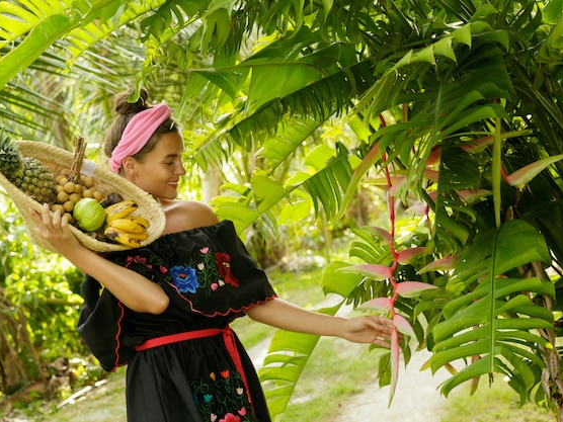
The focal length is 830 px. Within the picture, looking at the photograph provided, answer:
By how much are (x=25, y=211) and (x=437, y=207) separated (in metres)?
0.93

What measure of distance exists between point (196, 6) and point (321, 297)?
6.74 m

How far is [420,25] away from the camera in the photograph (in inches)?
77.0

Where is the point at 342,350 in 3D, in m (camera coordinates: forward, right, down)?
(6.46, 0.48, 1.09)

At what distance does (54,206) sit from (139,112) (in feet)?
1.31

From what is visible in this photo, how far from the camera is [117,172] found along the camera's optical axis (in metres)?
2.22

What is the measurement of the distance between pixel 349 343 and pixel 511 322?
16.5 ft

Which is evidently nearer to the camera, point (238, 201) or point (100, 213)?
point (100, 213)

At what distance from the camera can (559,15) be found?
2.55m

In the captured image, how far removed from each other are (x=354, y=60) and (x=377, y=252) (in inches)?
26.6

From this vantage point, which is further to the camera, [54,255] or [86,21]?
[54,255]

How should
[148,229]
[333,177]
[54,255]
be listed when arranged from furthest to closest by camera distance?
1. [54,255]
2. [333,177]
3. [148,229]

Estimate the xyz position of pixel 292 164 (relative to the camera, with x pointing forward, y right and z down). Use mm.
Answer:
(9859, 127, -556)

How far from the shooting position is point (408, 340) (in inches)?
98.5

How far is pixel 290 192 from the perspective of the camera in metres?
2.59

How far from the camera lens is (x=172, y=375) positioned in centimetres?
205

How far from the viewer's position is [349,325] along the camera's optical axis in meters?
2.13

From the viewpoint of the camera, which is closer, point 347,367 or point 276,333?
point 276,333

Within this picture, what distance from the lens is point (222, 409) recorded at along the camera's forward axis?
2.08 meters

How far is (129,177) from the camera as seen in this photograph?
2.18 meters

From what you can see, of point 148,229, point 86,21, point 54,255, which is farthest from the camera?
point 54,255

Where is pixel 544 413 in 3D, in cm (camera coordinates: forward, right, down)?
(383, 122, 94)

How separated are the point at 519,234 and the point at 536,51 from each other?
466mm
